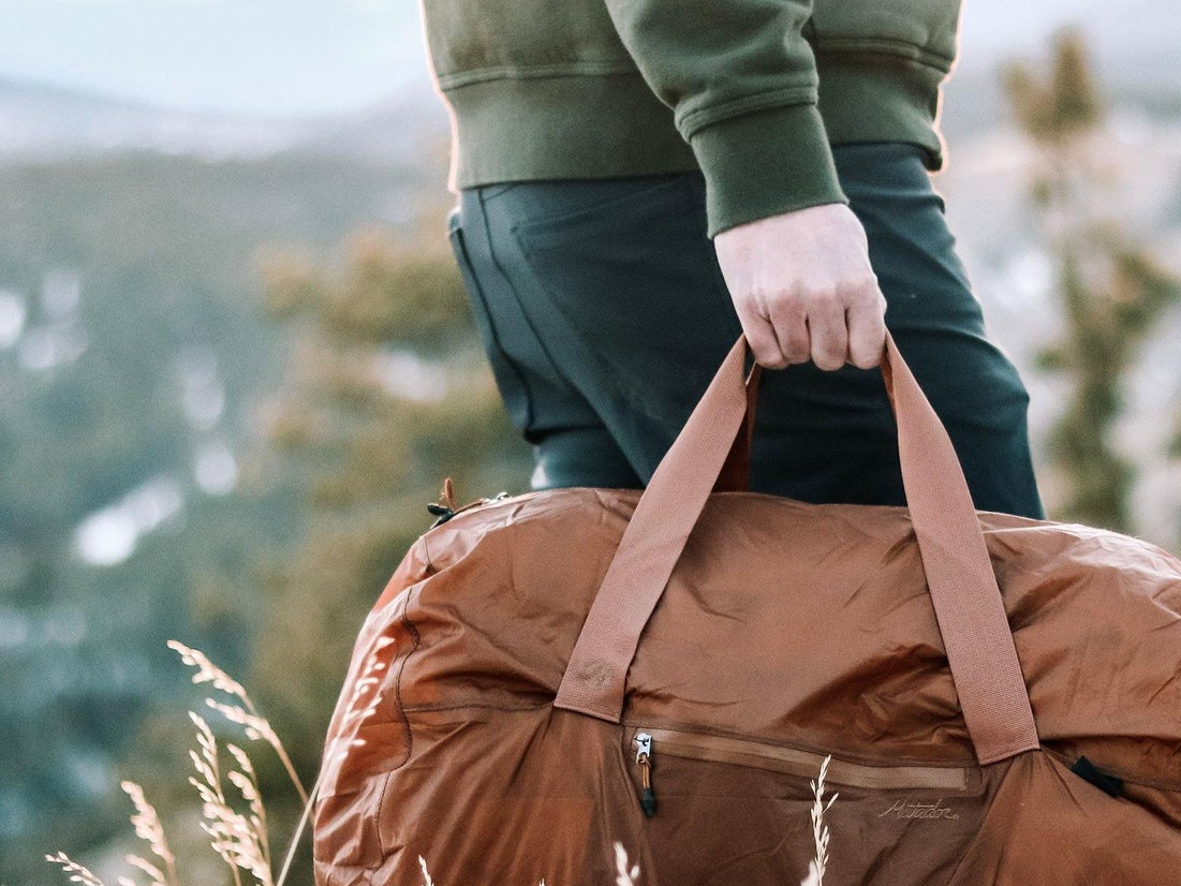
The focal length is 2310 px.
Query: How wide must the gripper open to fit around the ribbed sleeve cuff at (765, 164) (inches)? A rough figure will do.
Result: Around 3 in.
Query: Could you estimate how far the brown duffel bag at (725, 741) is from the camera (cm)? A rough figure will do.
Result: Around 135 cm.
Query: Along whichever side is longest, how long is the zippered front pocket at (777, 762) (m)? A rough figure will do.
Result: Around 0.20 m.
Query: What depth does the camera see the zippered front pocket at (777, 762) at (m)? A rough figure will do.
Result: Around 1.34 m.
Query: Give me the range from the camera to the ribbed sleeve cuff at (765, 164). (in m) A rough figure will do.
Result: Around 1.36 m.
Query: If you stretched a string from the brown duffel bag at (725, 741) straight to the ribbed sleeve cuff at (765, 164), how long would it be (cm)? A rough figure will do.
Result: Around 34 cm.
